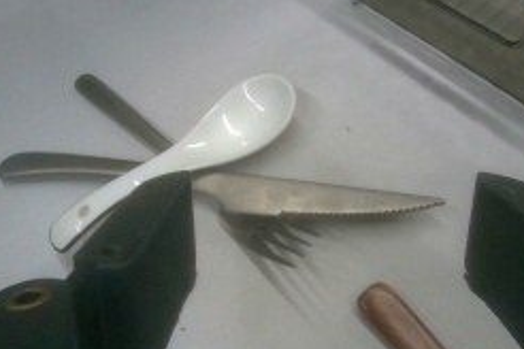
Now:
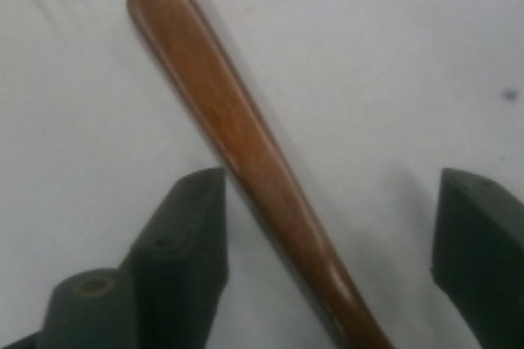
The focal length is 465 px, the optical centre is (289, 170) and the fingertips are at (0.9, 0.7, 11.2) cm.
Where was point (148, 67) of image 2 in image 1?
[372, 340]
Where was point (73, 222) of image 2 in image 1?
out of view
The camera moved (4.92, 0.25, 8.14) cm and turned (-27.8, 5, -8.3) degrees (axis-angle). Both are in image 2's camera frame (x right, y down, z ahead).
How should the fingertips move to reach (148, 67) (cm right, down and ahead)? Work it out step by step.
Match in image 1: (372, 340)
Lens distortion: small
Corrected for the turn = (372, 340) rotated by (27.8, -5, 8.3) degrees = (319, 114)
Parallax in x = 319 − 148 = 171 px
Pixels from centre = 319 − 289 = 30 px
Depth = (focal length × move right − pixels from centre × move ahead) ÷ parallax = (465 × 4.92 − 30 × 8.14) ÷ 171 = (2287.8 − 244.2) ÷ 171 = 2043.6 ÷ 171 = 12.0 cm
Right of the camera = (x − centre x) × depth ÷ focal length = (148 − 289) × 12.0 ÷ 465 = -3.6 cm
Down from the camera = (y − centre y) × depth ÷ focal length = (67 − 170) × 12.0 ÷ 465 = -2.7 cm
Offset = (right, down, depth) − fingertips = (-3.6, -2.7, 12.0) − (0.9, 0.7, 11.2) = (-4.5, -3.4, 0.8) cm
Between the fingers? no
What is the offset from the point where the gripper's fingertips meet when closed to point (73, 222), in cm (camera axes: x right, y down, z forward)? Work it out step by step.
Match in image 1: out of view, so can't triangulate
Depth by eye ≈ 11.8 cm
Right of the camera = (x − centre x) × depth ÷ focal length = (73 − 289) × 11.8 ÷ 465 = -5.5 cm
Down from the camera = (y − centre y) × depth ÷ focal length = (222 − 170) × 11.8 ÷ 465 = 1.3 cm
Offset = (right, down, depth) − fingertips = (-5.5, 1.3, 11.8) − (0.9, 0.7, 11.2) = (-6.4, 0.6, 0.6) cm
Between the fingers? no
